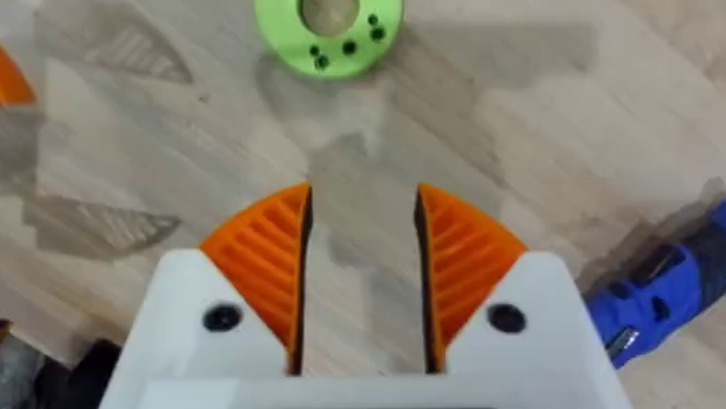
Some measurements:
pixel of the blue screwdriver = (680, 285)
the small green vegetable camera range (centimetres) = Not found
